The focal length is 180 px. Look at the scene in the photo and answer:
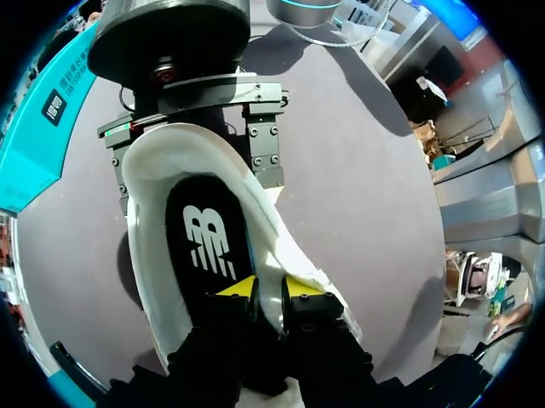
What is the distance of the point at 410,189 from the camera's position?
0.220 metres

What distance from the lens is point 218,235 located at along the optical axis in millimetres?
122

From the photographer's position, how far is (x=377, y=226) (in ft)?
0.639

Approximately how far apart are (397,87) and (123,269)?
213.4 centimetres

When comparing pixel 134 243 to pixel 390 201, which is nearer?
pixel 134 243

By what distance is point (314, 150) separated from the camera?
19.7 cm

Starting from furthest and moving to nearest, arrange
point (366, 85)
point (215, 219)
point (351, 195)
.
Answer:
point (366, 85)
point (351, 195)
point (215, 219)

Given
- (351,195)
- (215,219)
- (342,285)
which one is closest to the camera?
(215,219)

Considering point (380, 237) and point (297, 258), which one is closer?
point (297, 258)

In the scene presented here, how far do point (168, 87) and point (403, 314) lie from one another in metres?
0.364

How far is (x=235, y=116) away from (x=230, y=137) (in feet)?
0.098

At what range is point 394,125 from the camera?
241 millimetres

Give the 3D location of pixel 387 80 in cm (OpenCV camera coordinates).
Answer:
(106.7, -116.9, 106.2)

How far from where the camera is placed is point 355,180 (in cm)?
20.0

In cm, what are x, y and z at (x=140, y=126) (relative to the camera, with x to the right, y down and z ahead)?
(-9.0, -5.6, 9.0)

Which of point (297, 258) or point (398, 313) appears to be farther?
point (398, 313)

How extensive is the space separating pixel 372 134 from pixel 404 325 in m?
0.306

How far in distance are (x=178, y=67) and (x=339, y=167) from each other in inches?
7.46

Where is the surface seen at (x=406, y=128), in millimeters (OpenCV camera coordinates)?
(263, -154, 249)

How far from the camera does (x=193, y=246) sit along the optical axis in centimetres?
12.2

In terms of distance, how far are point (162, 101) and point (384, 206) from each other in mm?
253

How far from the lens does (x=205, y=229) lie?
0.123 m

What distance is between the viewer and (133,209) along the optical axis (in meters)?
0.074
